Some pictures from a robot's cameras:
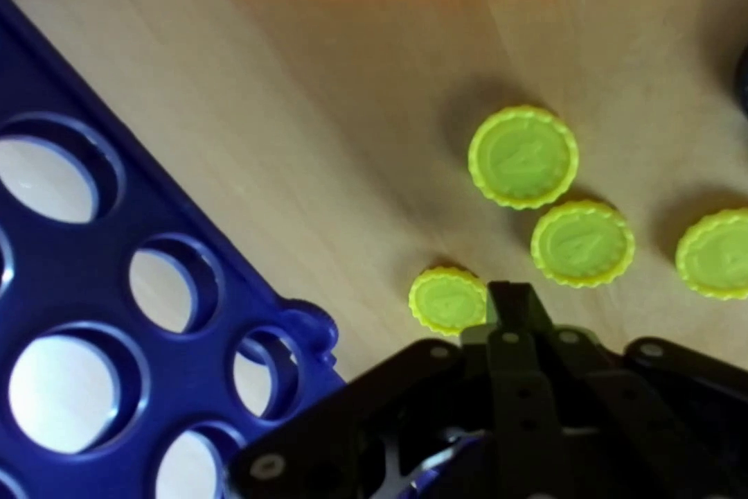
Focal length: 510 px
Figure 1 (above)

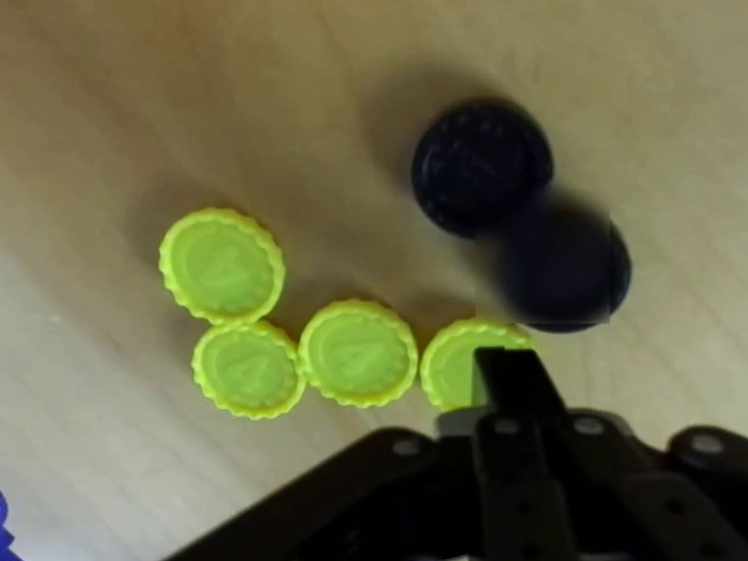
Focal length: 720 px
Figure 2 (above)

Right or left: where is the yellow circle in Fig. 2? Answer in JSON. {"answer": "left"}
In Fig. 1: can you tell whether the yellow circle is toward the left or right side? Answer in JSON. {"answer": "right"}
